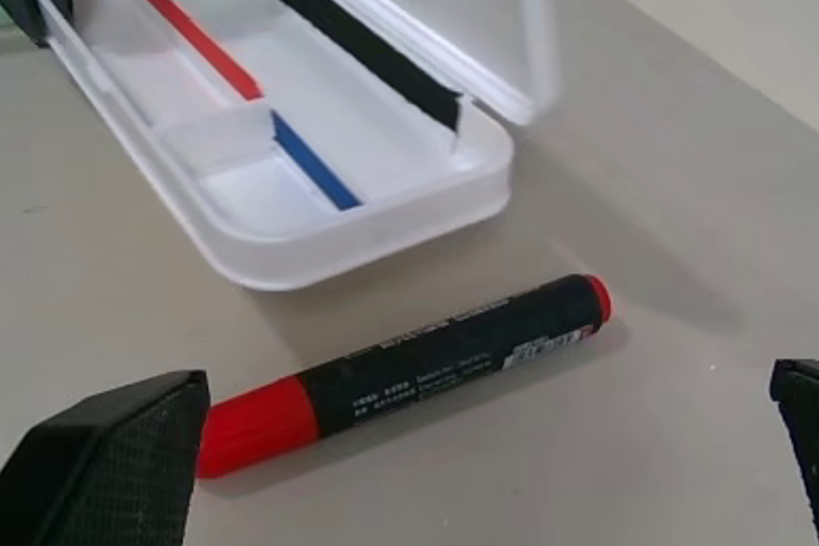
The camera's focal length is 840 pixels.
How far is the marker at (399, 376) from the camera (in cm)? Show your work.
Actual size: about 1.7 cm
Edges: (387, 341), (410, 405)
Apparent size = sqrt((410 - 387)^2 + (405 - 341)^2) = 68 px
Distance from the camera = focal length * actual size / apparent size = 840 * 1.7 / 68 = 21.0 cm
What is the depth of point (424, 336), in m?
0.219
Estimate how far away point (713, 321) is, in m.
0.254
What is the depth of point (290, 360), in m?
0.234
